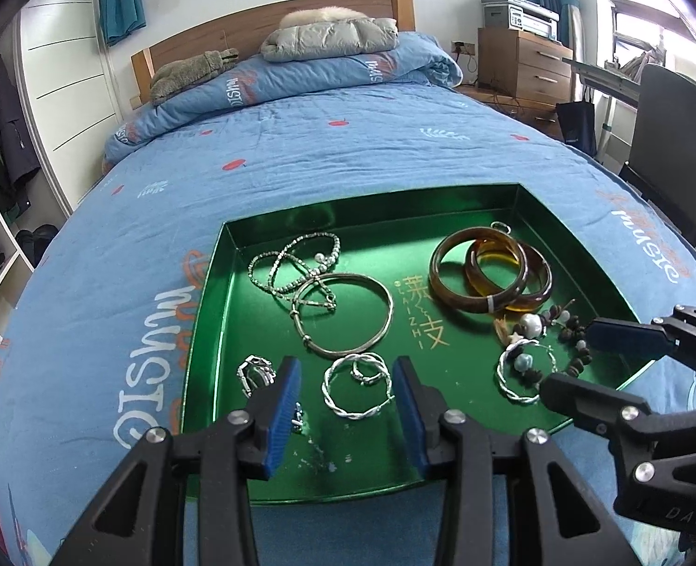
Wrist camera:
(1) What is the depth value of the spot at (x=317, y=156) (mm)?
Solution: 410 millimetres.
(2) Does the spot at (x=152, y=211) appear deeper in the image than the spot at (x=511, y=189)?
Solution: Yes.
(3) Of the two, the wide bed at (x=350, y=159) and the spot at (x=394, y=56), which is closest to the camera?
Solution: The wide bed at (x=350, y=159).
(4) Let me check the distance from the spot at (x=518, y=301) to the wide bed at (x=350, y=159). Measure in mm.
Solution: 313 millimetres.
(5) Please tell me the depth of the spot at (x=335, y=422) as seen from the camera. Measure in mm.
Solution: 144 millimetres.
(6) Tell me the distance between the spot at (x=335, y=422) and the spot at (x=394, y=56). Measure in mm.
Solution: 1226 millimetres.
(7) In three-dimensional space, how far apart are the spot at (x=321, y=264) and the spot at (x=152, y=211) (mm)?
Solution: 334 millimetres.
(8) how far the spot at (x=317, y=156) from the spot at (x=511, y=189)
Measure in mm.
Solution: 286 millimetres.
